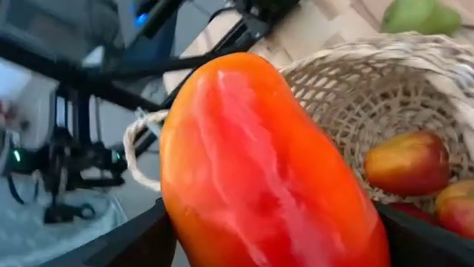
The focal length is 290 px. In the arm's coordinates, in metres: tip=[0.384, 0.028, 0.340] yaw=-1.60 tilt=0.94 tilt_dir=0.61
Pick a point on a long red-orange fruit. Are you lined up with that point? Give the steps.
Long red-orange fruit: pixel (266, 203)
Spot straight below the gripper: (274, 208)
Gap right in the picture: about 0.018 m (measured parallel to the ground, though from here the point appears left of the landing spot)
Gap up in the picture: about -0.004 m
Picture right, in the arm's axes = (cos(yaw), sin(yaw)) = (cos(-1.60), sin(-1.60)) = (-0.029, -1.000)
Picture up, in the arm's axes = (-sin(yaw), cos(yaw)) = (1.000, -0.029)
Move = gap right * picture right + gap up * picture up = 0.018 * (-0.029, -1.000) + (-0.004) * (1.000, -0.029) = (-0.005, -0.018) m
Target = tip + move = (0.384, 0.028) + (-0.005, -0.018) = (0.379, 0.010) m
Length of the move = sqrt((-0.005)^2 + (-0.018)^2) = 0.019 m
Lined up (within 0.02 m)? 0.019 < 0.02, so yes
